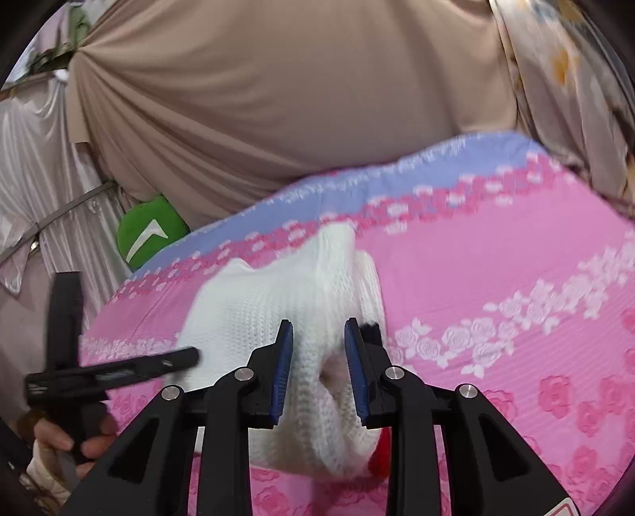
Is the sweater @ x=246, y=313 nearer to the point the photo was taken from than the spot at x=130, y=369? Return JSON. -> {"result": false}
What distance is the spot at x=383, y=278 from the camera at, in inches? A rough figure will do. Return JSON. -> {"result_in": 11}
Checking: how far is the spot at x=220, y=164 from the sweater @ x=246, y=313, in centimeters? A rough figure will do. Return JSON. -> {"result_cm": 72}
